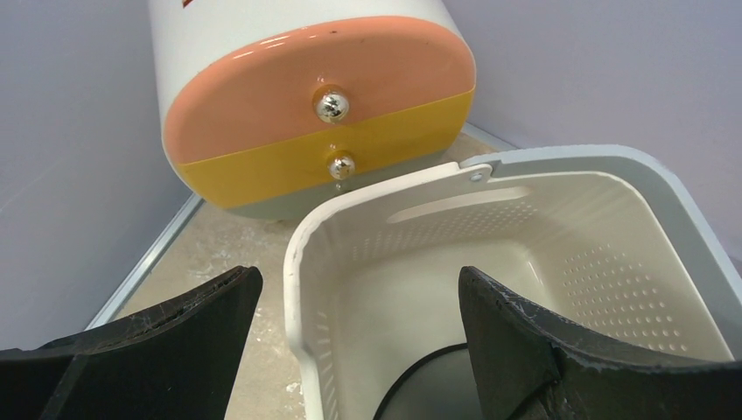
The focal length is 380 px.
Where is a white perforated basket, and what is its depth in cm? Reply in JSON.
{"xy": [557, 227], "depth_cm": 35.1}
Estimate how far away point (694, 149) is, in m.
0.362
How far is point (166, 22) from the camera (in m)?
0.227
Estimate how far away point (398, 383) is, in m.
0.370
